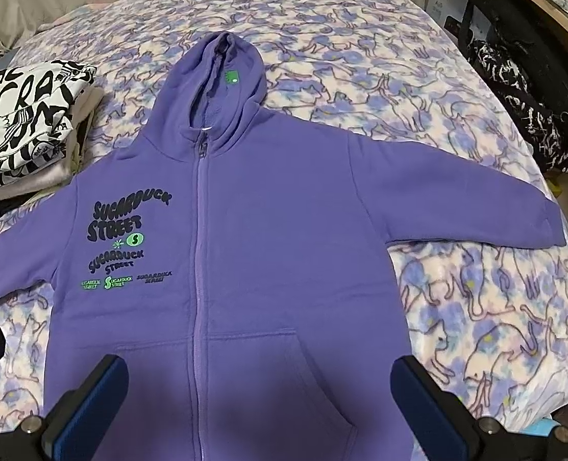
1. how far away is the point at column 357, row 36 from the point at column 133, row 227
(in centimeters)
I get 63.0 centimeters.
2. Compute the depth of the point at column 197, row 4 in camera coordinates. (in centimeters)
About 71.6 centimeters from the camera.
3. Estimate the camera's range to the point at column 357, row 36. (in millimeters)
Its depth is about 618 millimeters.
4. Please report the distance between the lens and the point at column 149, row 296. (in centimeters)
Approximately 37.0 centimeters.
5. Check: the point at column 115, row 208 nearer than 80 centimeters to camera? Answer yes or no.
Yes.
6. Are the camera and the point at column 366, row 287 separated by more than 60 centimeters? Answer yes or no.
No.
